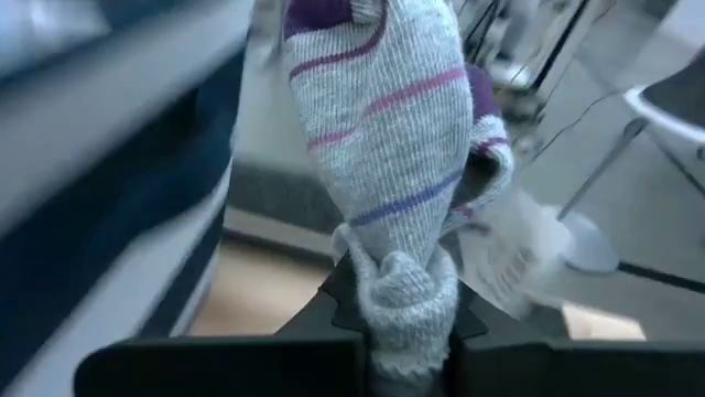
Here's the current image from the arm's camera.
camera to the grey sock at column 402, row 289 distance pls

6.5 cm.

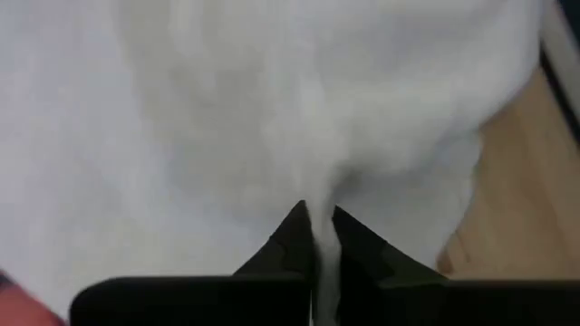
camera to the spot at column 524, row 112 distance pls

20.9 cm.

